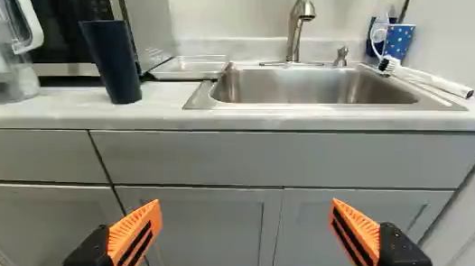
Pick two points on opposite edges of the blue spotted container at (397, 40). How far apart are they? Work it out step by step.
Physical span ≈ 8.3 cm
Edges: (386, 38), (411, 43)
Span in the image = √((411 − 386)² + (43 − 38)²) = 25 px
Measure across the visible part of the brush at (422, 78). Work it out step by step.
Physical span ≈ 25.1 cm
Edges: (380, 62), (469, 97)
Span in the image = √((469 − 380)² + (97 − 62)²) = 96 px
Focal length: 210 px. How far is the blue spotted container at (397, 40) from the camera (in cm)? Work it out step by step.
Depth = focal length × physical span ÷ span in the image = 210 × 8.3 ÷ 25 = 69.7 cm
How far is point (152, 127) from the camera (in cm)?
44.2
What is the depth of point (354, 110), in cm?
43.7
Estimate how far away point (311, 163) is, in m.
0.471
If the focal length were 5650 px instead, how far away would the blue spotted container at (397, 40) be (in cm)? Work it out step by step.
Depth = focal length × physical span ÷ span in the image = 5650 × 8.3 ÷ 25 = 1875.8 cm
